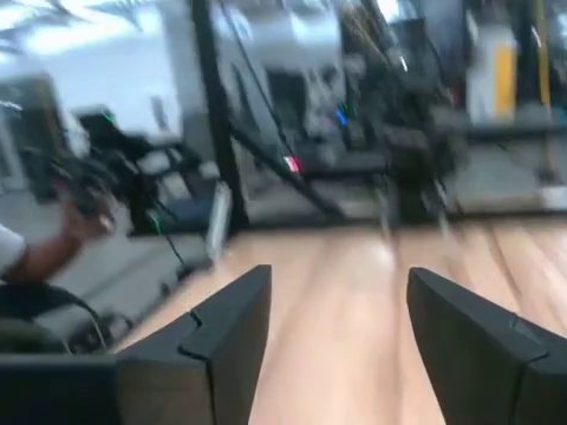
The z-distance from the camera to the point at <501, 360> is 6.0cm.
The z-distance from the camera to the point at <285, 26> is 304.0cm.
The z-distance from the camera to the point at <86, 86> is 347.0cm.
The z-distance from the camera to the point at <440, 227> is 68.0cm.
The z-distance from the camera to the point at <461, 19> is 94.5cm.
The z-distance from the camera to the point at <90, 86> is 347.2cm.
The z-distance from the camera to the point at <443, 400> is 8.1cm.
